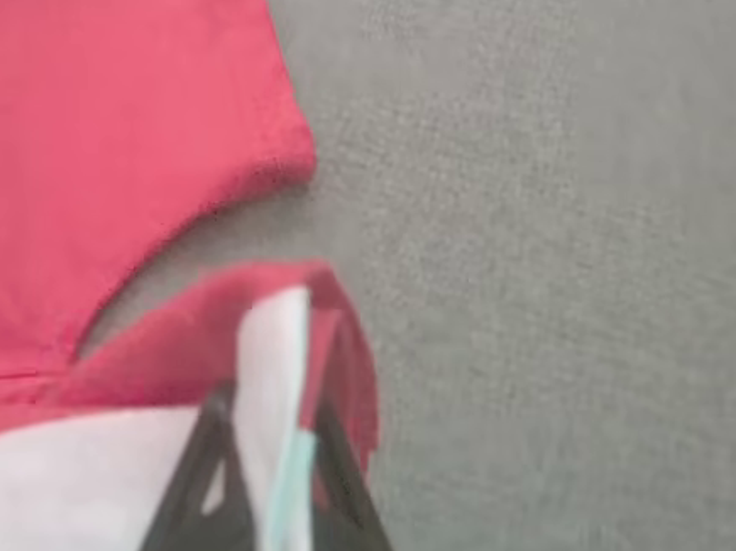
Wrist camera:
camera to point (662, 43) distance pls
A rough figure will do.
Roughly 307 mm
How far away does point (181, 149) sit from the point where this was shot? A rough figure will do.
Roughly 253 mm
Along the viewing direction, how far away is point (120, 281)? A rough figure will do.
Roughly 229 mm
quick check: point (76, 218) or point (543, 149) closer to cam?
Point (76, 218)
